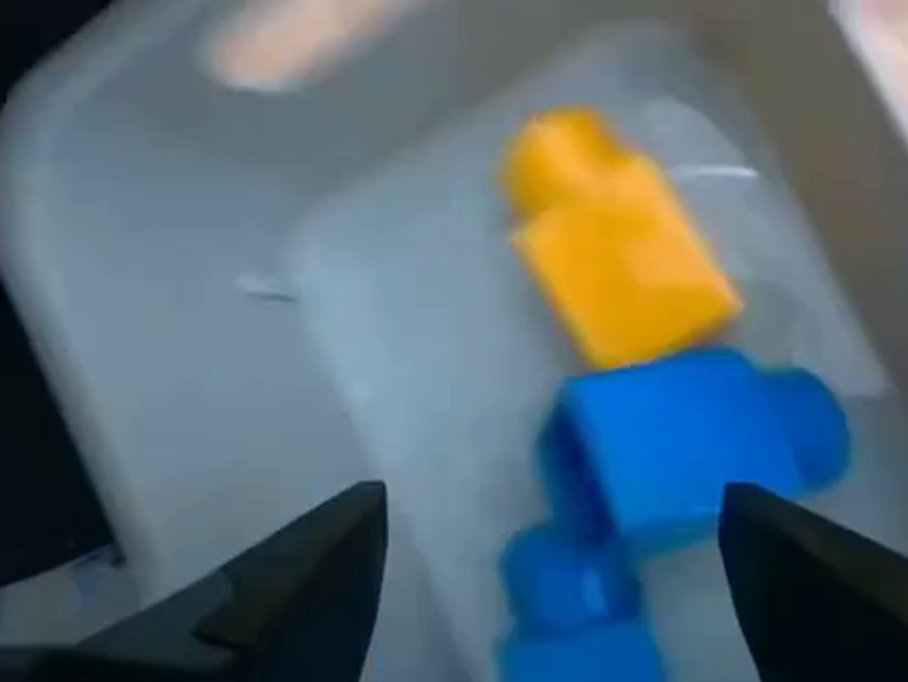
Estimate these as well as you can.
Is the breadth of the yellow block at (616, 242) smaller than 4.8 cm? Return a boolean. True
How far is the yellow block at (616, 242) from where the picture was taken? About 13.7 cm from the camera.
